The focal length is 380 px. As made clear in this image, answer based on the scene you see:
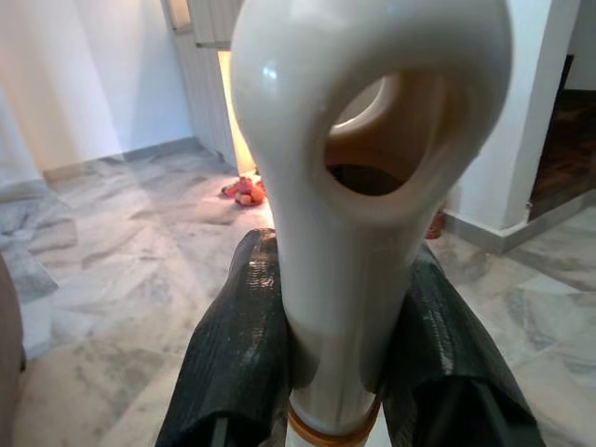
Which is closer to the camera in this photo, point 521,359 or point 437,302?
point 437,302

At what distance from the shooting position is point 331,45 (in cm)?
4.6

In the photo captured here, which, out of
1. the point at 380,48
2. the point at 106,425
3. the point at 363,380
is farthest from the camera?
the point at 106,425

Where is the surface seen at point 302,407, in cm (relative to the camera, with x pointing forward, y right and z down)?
(7.9, 0.0, 3.9)

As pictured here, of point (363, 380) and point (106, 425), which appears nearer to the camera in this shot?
point (363, 380)

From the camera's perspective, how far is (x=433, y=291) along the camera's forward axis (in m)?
0.07

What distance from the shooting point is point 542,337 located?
1034 mm

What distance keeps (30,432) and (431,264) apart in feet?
4.00

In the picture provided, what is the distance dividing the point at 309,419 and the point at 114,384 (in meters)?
1.15

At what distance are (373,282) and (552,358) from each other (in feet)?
3.84

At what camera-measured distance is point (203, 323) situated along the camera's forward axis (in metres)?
0.07

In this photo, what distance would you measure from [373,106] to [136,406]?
1120mm

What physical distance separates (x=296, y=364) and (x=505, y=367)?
3.5 cm

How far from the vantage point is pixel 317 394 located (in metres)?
0.07

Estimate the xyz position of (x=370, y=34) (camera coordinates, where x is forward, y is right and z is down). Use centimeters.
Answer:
(4.6, 0.8, -2.3)

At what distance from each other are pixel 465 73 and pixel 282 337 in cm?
4.8

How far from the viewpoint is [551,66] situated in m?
1.11

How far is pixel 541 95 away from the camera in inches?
44.97

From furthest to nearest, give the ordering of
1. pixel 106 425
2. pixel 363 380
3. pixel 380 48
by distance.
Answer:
pixel 106 425 > pixel 363 380 > pixel 380 48

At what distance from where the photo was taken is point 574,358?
3.202 ft

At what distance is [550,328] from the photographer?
1.06 m

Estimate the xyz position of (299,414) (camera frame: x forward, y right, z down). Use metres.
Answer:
(0.082, -0.001, 0.042)
